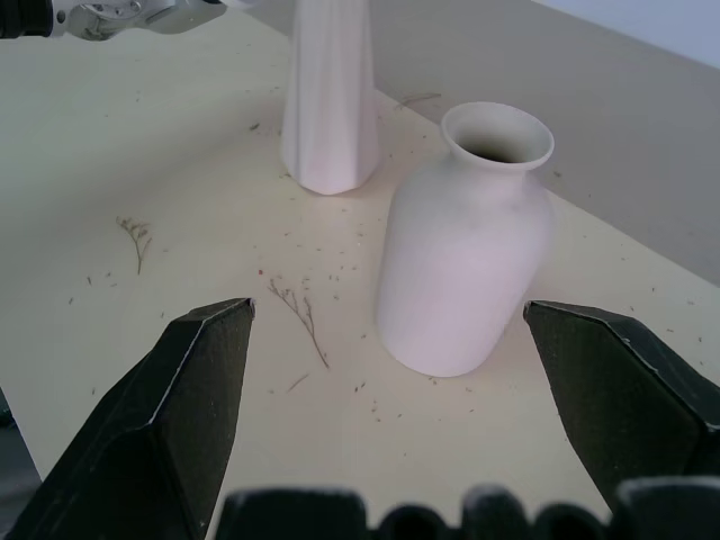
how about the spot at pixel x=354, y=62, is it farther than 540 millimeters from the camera no
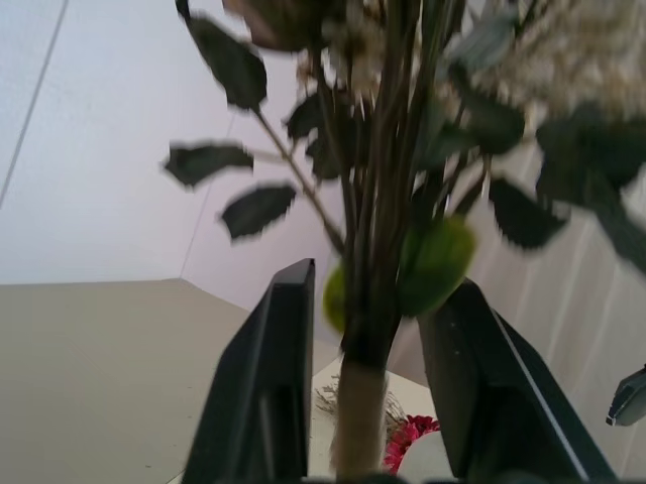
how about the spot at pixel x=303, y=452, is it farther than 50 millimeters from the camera yes
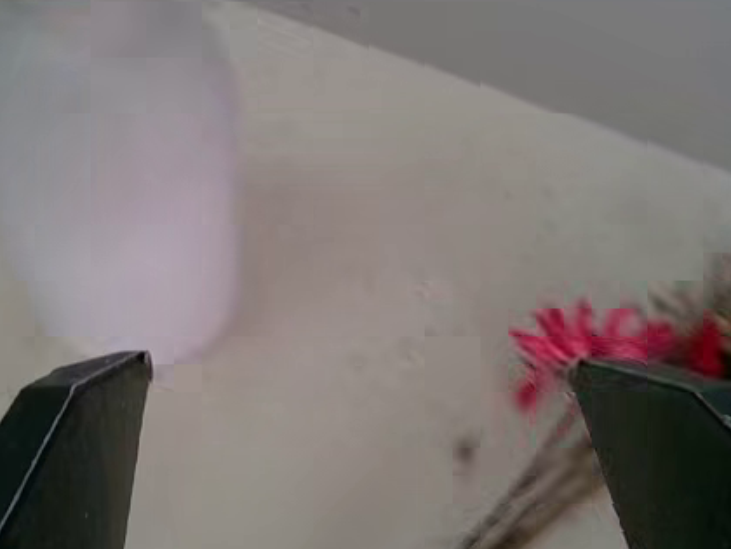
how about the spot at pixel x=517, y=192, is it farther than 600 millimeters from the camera no
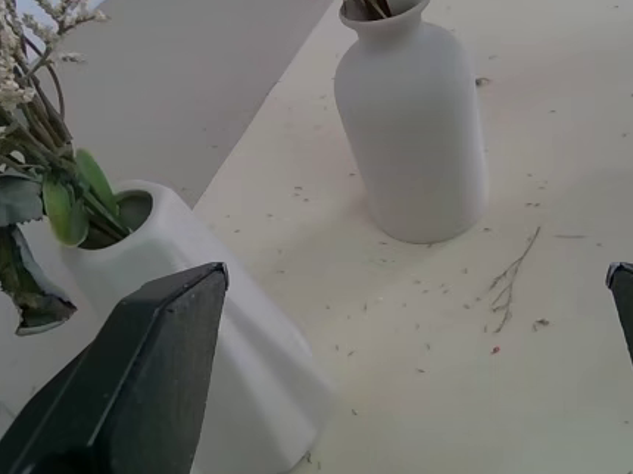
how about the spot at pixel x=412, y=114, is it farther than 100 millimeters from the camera yes
